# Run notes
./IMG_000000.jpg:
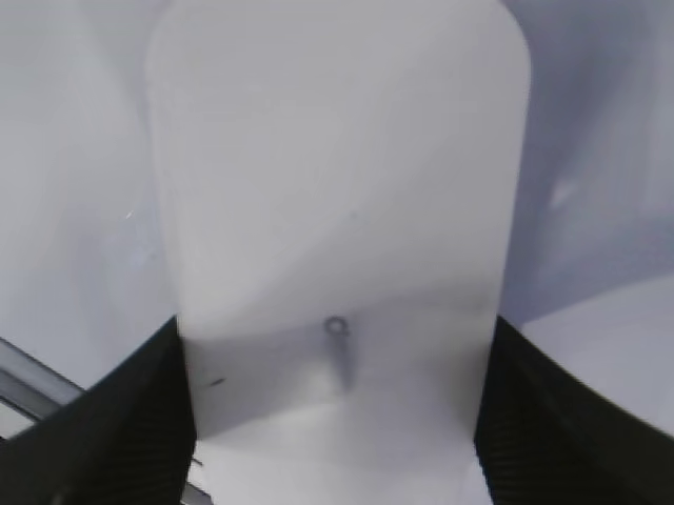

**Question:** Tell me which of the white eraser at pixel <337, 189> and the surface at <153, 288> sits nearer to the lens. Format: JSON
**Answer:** {"result": "white eraser at pixel <337, 189>"}

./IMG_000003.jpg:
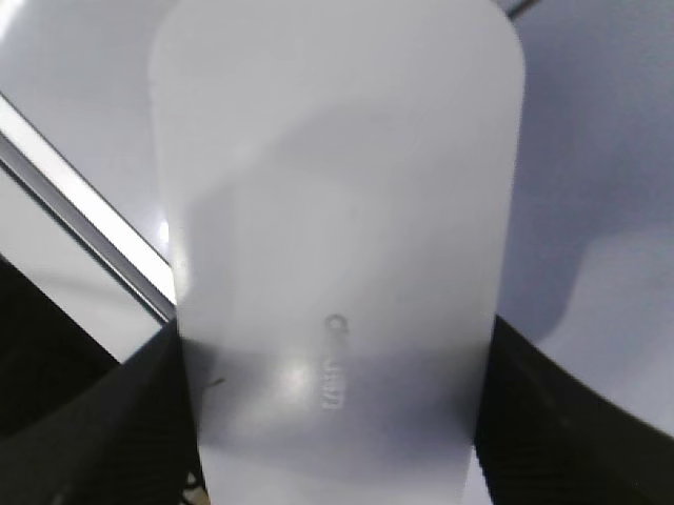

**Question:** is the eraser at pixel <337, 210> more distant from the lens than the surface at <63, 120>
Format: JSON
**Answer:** {"result": false}

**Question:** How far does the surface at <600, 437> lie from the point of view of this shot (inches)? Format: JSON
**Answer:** {"result_in": 3}

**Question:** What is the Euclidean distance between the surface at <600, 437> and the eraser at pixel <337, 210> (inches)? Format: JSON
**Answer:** {"result_in": 2}

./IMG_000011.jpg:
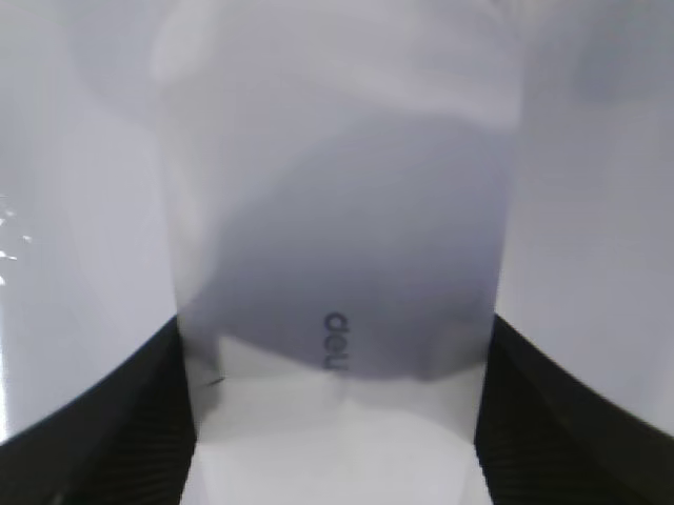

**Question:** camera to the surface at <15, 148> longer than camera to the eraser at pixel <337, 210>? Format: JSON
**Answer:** {"result": true}

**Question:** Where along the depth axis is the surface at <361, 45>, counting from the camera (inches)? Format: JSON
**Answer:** {"result_in": 3}

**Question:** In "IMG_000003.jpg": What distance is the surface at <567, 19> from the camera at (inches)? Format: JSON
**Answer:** {"result_in": 5}

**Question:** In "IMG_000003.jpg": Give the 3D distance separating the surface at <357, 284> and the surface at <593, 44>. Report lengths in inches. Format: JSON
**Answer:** {"result_in": 4}

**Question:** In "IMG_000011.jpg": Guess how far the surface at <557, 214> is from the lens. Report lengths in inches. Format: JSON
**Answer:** {"result_in": 11}

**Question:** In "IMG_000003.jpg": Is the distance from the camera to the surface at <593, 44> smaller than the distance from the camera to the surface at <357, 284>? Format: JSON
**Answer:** {"result": false}

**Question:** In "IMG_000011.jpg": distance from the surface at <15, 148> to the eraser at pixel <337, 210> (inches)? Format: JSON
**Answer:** {"result_in": 9}

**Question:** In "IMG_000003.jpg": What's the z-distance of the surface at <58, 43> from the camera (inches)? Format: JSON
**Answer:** {"result_in": 7}

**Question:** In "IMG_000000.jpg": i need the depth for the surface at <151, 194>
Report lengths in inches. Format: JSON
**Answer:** {"result_in": 6}

